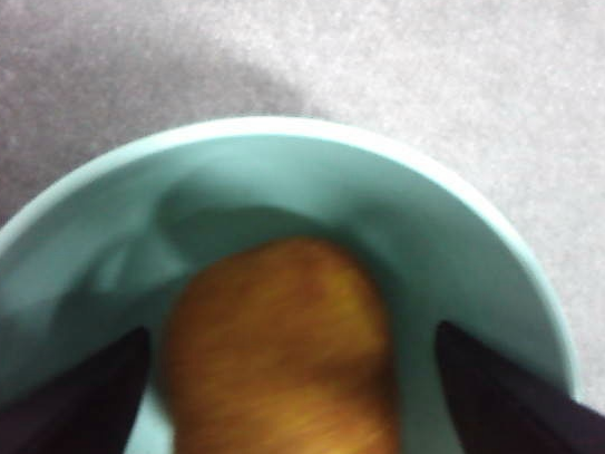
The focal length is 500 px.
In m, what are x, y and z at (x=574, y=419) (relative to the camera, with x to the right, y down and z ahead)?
(0.042, 0.030, 0.080)

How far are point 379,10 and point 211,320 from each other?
0.102 meters

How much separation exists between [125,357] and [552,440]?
8.0 cm

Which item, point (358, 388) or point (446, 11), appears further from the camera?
point (446, 11)

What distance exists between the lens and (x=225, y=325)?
10.4 centimetres

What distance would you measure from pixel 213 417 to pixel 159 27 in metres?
0.102

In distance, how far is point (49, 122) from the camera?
13.5 cm

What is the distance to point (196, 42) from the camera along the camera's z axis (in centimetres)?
14.0

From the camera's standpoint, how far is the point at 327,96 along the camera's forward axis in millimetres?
147

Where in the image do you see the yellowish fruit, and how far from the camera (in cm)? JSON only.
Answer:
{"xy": [284, 363], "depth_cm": 10.3}

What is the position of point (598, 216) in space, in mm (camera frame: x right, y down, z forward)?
(96, -3, 166)

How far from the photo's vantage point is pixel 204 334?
105 millimetres

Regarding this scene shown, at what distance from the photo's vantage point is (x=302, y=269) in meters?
0.110

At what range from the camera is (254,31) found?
14.2 cm

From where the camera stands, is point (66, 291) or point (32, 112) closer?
point (66, 291)

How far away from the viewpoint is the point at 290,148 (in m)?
0.094

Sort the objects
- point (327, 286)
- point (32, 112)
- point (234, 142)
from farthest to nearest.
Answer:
point (32, 112)
point (327, 286)
point (234, 142)
